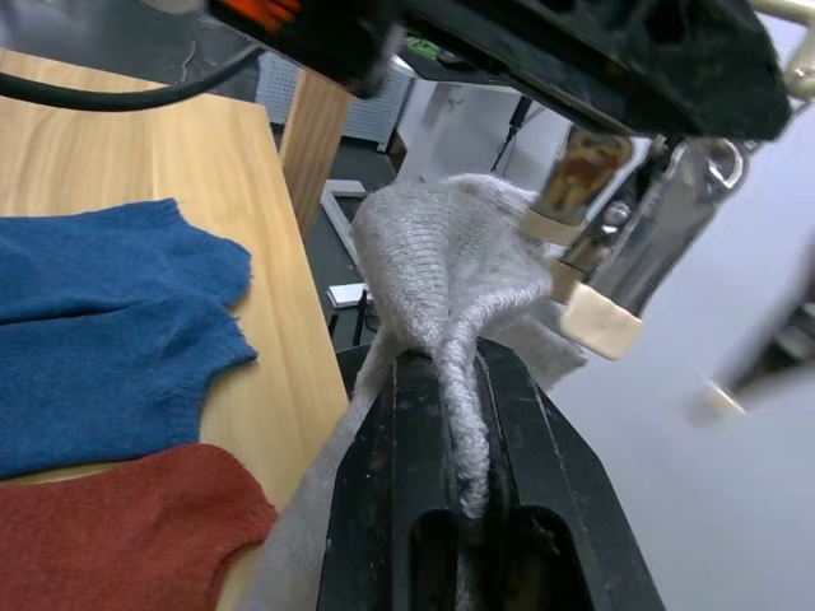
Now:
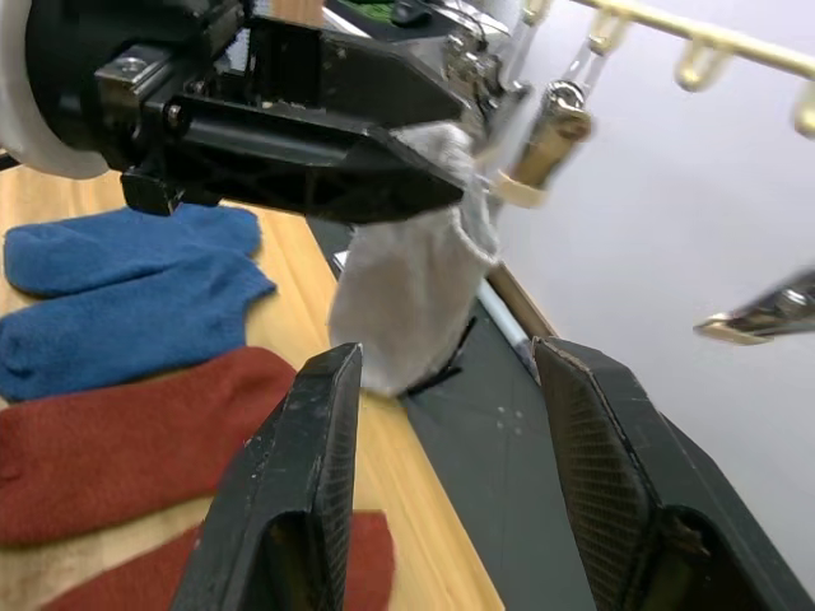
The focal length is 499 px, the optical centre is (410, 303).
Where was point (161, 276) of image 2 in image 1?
[102, 319]
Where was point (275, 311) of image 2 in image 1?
[249, 392]
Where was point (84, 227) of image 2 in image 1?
[17, 232]
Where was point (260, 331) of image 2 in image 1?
[222, 421]
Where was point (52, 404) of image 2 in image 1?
out of view
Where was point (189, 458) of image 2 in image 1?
out of view
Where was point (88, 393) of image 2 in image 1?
out of view
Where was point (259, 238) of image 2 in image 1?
[247, 284]
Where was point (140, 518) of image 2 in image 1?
out of view
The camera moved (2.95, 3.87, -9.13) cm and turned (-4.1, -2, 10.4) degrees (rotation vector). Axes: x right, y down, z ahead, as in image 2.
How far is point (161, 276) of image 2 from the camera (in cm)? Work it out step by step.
Same point in image 1: (102, 319)
Lens distortion: small
Corrected for the turn = (102, 319) rotated by (4.1, 2, -10.4) degrees = (131, 336)
Disparity in y = 336 - 276 = 60 px
Pixels from centre = 336 - 303 = 33 px
Depth = (focal length * move down - pixels from centre * move ahead) / disparity = (499 * 3.87 - 33 * (-9.13)) / 60 = (1931.13 - (-301.29)) / 60 = 2232.42 / 60 = 37.2 cm
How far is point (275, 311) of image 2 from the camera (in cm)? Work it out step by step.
Same point in image 1: (249, 392)
Lens distortion: small
Corrected for the turn = (249, 392) rotated by (4.1, 2, -10.4) degrees = (285, 380)
Disparity in y = 380 - 311 = 69 px
Pixels from centre = 380 - 303 = 77 px
Depth = (focal length * move down - pixels from centre * move ahead) / disparity = (499 * 3.87 - 77 * (-9.13)) / 69 = (1931.13 - (-703.01)) / 69 = 2634.14 / 69 = 38.2 cm
